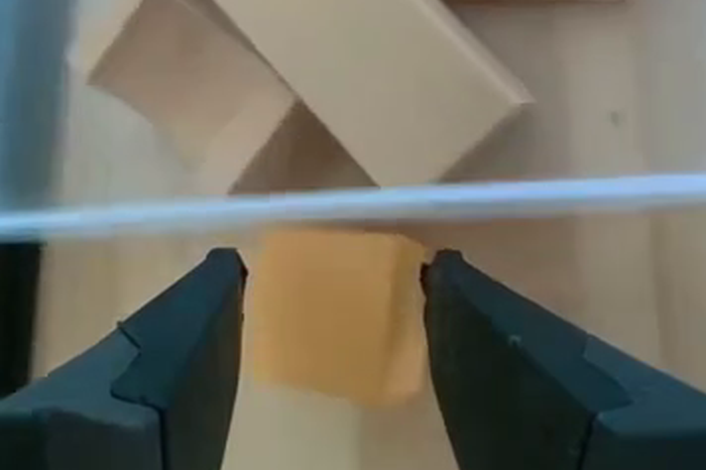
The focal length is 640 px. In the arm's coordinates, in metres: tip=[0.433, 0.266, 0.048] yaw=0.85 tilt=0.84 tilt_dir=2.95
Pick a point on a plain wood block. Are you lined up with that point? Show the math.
Plain wood block: pixel (324, 314)
Going straight down, the gripper lands at: (363, 292)
Error right in the picture ≈ -0.009 m
Error up in the picture ≈ -0.004 m
Picture right, in the arm's axes = (cos(yaw), sin(yaw)) = (cos(0.85), sin(0.85)) = (0.660, 0.751)
Picture up, in the arm's axes = (-sin(yaw), cos(yaw)) = (-0.751, 0.660)
Move = error right × picture right + error up × picture up = -0.009 × (0.660, 0.751) + (-0.004) × (-0.751, 0.660) = (-0.003, -0.009) m
New position = tip + move = (0.433, 0.266) + (-0.003, -0.009) = (0.430, 0.257) m
Length of the move = √((-0.003)² + (-0.009)²) = 0.009 m
Lined up (within 0.02 m)? 0.009 < 0.02, so yes
